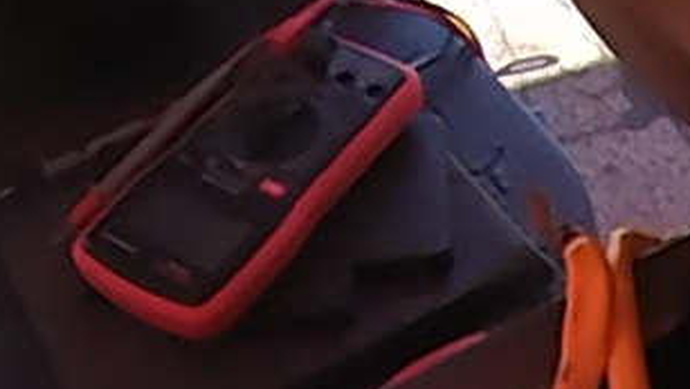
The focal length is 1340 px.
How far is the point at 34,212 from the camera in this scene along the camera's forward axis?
0.711 meters

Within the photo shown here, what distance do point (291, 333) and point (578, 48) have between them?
23.71 inches

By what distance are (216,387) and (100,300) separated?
3.56 inches

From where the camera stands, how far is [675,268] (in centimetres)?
33.0

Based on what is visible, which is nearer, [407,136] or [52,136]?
[407,136]

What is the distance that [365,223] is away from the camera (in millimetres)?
644

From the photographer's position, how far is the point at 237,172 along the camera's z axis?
0.634 m

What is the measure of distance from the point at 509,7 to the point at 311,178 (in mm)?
545

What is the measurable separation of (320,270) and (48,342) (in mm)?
146

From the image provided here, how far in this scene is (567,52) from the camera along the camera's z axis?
3.738 feet

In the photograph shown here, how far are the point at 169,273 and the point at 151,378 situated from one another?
5.1 cm

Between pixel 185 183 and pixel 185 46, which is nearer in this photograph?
pixel 185 183

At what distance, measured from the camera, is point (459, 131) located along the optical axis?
0.726 metres

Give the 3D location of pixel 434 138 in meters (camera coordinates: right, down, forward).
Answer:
(0.046, -0.029, 0.691)

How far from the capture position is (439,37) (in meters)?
0.788

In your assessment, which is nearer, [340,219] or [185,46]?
[340,219]

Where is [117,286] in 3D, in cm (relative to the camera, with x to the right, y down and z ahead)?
(-10.5, 4.3, 62.3)

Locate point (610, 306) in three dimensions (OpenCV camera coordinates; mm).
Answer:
(62, 26, 310)

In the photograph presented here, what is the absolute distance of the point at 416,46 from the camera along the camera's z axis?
30.82 inches

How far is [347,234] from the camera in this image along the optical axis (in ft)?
2.095

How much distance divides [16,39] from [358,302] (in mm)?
333
